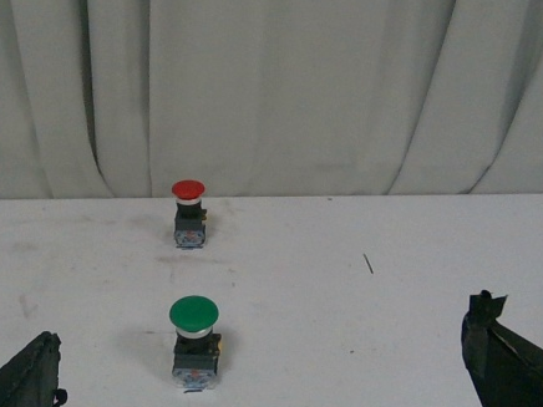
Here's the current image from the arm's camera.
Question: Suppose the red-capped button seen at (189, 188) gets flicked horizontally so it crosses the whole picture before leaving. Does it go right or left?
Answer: right

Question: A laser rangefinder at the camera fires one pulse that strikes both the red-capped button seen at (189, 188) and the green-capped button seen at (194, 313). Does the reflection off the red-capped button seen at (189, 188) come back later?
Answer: yes

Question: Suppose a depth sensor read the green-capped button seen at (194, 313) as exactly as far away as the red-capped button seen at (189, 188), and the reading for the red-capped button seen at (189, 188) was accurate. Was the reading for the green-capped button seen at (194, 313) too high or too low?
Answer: too high

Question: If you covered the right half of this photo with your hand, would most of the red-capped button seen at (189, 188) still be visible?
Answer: yes

